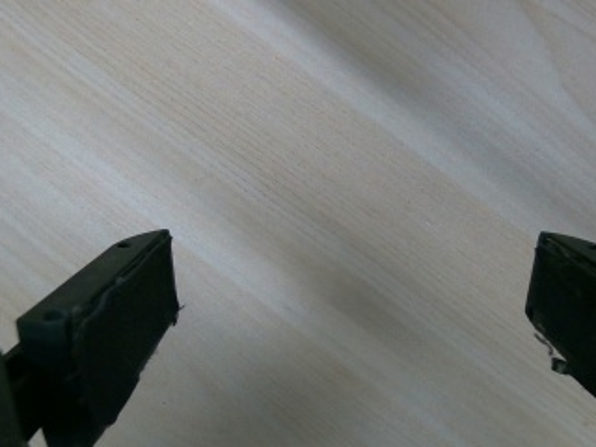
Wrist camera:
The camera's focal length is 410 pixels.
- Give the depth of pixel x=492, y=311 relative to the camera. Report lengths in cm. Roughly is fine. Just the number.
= 15
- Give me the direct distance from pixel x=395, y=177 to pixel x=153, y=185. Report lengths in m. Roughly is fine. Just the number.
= 0.09
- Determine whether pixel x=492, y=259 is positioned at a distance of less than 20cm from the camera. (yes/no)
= yes
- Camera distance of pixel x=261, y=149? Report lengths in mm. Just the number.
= 155
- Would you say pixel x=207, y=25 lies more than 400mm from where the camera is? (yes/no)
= no
